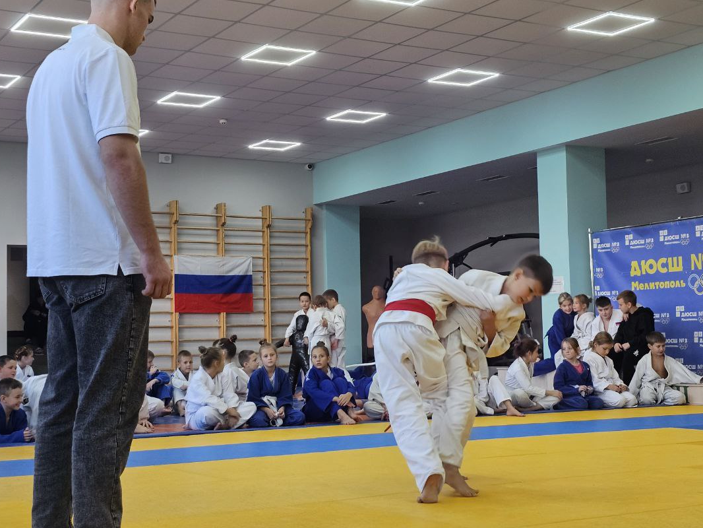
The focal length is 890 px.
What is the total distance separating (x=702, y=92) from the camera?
30.7 ft

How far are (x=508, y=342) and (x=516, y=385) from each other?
16.3 ft

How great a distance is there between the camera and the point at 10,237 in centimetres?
1297

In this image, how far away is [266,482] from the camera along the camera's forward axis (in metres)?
4.01

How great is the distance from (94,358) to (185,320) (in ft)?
40.1

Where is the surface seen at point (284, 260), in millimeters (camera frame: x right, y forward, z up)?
(-1139, 15188, 62)

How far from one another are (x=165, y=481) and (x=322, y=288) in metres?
11.3

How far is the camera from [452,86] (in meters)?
10.8

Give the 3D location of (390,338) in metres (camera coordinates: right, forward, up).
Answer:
(0.16, 3.65, -0.30)

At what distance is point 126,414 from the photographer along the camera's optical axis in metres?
2.05

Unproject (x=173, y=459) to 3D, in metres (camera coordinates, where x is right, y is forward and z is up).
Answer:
(-1.03, 5.20, -1.13)

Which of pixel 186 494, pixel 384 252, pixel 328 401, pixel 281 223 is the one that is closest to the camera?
pixel 186 494

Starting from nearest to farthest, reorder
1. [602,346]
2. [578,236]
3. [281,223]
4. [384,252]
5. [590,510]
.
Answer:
1. [590,510]
2. [602,346]
3. [578,236]
4. [281,223]
5. [384,252]

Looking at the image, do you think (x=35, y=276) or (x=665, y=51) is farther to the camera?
(x=665, y=51)

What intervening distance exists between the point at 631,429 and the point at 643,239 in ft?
14.9

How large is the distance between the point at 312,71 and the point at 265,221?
17.2 feet

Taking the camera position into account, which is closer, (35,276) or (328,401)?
(35,276)

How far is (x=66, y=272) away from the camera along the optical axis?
6.69ft

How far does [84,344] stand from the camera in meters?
2.02

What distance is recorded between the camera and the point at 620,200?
14.6 m

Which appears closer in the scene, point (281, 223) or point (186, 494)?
point (186, 494)

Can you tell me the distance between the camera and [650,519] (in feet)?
9.58

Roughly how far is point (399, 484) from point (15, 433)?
3746 mm
